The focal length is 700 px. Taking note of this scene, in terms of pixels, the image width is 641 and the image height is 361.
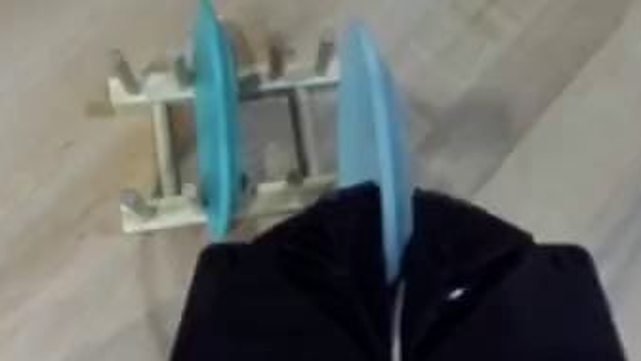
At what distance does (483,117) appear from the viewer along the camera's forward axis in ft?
1.359

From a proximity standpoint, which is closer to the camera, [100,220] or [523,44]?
[100,220]

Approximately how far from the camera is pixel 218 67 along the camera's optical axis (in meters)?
0.285

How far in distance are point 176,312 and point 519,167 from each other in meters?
0.212

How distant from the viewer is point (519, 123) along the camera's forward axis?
16.36 inches

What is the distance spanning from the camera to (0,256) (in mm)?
381

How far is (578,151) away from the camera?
0.416m

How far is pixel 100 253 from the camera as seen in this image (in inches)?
15.15

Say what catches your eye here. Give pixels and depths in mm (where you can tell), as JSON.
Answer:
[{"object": "light blue plate", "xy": [365, 130]}, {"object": "dish rack", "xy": [161, 161], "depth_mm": 389}]

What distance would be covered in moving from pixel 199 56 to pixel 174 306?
0.134 meters

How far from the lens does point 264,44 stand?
1.346 ft

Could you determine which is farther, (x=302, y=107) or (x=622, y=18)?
(x=622, y=18)

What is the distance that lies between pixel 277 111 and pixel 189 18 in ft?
0.245

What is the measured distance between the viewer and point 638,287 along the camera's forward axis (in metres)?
0.404

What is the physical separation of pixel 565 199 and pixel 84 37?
294mm

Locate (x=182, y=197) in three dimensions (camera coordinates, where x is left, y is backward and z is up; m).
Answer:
(0.072, -0.379, -0.009)

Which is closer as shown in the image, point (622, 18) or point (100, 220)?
point (100, 220)

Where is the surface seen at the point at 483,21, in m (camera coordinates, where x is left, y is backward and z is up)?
(-0.102, -0.424, 0.099)
